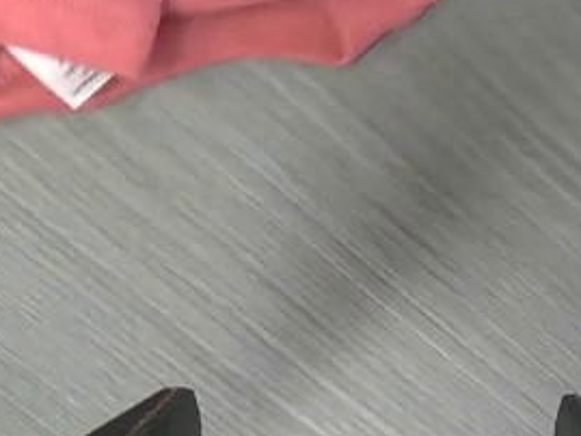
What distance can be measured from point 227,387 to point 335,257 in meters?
0.053

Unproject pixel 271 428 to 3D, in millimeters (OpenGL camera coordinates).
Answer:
(-6, -67, -266)

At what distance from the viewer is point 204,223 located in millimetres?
262

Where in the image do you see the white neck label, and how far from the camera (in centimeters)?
[57,74], 24.6 centimeters

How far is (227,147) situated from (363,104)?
0.043m

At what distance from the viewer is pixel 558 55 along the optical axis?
249 millimetres

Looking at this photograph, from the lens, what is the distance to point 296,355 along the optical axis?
0.264m

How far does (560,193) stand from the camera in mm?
252

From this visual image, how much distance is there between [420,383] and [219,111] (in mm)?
103

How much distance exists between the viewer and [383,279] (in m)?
0.259

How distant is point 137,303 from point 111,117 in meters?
0.056

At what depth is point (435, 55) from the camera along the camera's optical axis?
0.252 meters

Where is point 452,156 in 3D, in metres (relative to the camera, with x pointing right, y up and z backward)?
(0.049, 0.018, -0.254)

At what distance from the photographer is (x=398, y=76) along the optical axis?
25.4cm

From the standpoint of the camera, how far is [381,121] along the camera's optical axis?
0.255 meters
